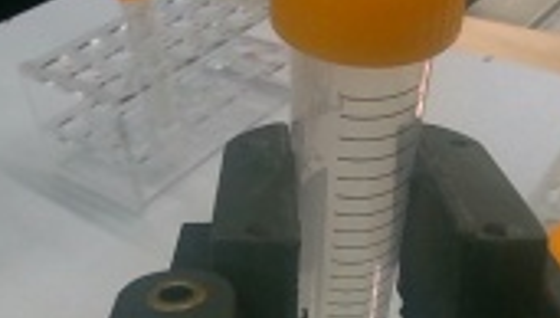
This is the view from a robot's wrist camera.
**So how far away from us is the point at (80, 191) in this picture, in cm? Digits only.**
42

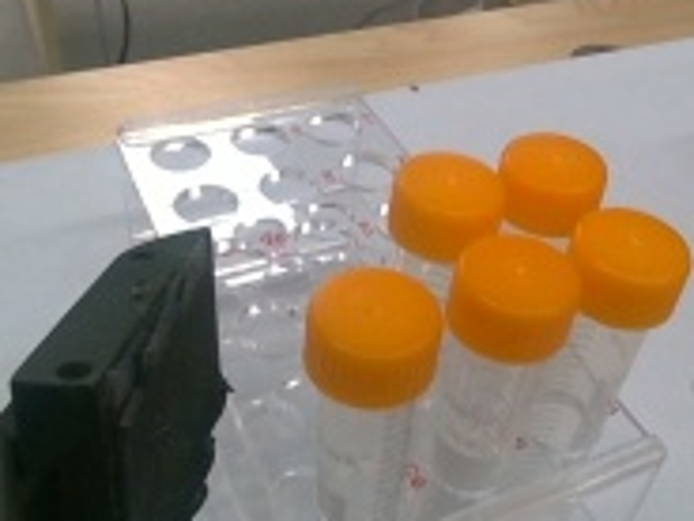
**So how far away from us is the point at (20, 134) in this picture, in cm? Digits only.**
40

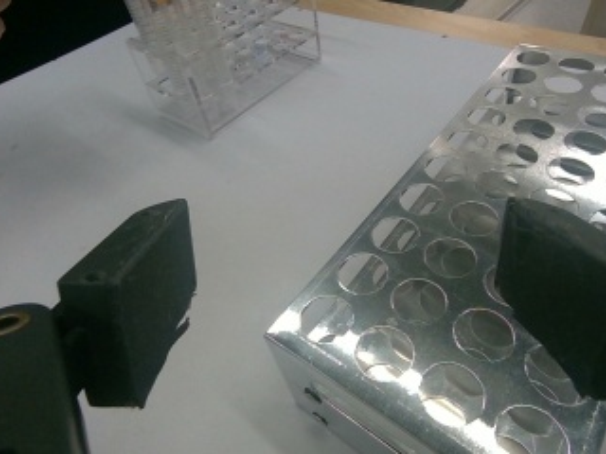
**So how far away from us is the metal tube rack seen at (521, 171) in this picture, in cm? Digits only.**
18

